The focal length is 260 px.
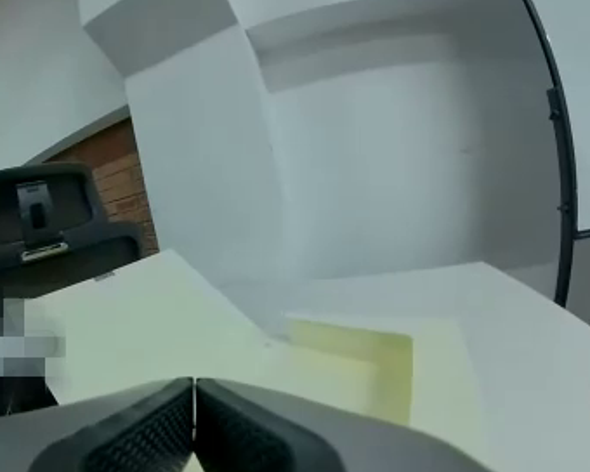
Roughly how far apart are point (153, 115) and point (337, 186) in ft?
1.947

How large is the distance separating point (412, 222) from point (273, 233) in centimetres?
44.1

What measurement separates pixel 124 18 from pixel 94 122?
0.407 metres

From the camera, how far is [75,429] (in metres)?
0.045

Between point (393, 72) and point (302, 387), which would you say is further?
point (393, 72)

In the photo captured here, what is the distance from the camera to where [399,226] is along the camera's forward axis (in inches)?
33.10

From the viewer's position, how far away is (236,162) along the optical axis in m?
0.665

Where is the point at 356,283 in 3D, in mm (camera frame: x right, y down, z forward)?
(151, 113, 657)

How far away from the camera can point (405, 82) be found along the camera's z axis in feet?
2.484

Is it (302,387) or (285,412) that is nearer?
(285,412)

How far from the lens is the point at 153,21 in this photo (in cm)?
51.9

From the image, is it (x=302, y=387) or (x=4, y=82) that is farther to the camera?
(x=4, y=82)

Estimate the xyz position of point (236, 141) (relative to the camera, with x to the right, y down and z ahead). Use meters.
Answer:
(-0.140, -0.249, 0.655)

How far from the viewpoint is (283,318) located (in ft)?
1.701

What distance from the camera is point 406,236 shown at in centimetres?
84.6

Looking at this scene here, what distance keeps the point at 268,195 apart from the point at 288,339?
1.235 feet

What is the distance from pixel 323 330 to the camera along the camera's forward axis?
384 millimetres
